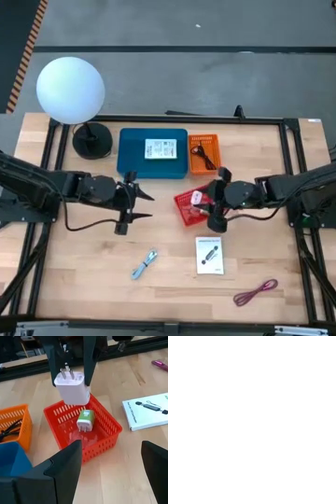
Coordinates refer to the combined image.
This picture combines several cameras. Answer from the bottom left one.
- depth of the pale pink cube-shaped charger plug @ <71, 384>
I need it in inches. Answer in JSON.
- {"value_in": 8.2}
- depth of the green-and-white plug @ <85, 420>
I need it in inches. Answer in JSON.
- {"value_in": 12.9}
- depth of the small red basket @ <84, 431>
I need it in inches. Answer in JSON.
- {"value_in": 13.6}
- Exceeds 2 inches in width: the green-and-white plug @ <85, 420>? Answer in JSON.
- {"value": false}
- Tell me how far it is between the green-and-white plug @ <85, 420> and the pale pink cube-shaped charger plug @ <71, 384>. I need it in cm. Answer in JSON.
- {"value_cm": 13.0}
